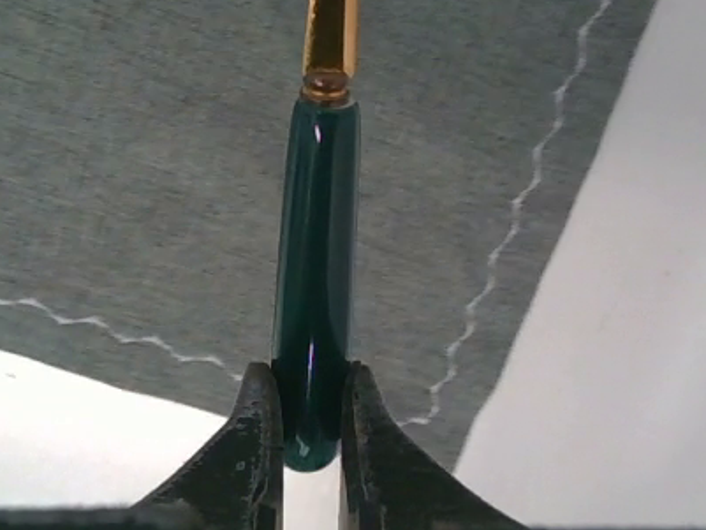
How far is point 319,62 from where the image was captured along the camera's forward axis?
0.108 metres

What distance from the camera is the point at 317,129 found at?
11.2 centimetres

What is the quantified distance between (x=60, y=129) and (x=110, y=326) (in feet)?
0.239

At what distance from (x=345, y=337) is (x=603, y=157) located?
0.174 meters

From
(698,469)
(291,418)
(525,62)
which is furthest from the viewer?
(698,469)

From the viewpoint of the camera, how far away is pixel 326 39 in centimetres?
10.6

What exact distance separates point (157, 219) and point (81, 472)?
10.8cm

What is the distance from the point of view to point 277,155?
247 millimetres

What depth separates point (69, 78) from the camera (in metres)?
0.230

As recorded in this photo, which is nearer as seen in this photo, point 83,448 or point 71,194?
point 71,194

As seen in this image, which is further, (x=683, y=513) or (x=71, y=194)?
(x=683, y=513)

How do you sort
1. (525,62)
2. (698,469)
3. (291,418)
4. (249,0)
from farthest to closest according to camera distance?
(698,469) > (525,62) > (249,0) > (291,418)

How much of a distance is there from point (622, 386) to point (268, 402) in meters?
0.226

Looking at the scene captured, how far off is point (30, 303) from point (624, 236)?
9.05 inches

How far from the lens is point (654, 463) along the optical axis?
31.1 cm

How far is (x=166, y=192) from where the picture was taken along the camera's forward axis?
0.803 ft

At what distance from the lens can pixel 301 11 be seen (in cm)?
23.6

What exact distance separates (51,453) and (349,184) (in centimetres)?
20.5

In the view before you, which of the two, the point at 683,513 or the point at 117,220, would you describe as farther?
the point at 683,513

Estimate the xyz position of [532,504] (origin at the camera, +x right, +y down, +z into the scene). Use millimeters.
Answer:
(80, 107, 306)

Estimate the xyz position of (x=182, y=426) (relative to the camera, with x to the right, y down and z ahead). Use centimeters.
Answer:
(-6.8, 6.5, 26.8)

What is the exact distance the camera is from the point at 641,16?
0.257 meters

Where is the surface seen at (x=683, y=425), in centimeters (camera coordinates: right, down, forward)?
(14.7, 7.2, 30.8)
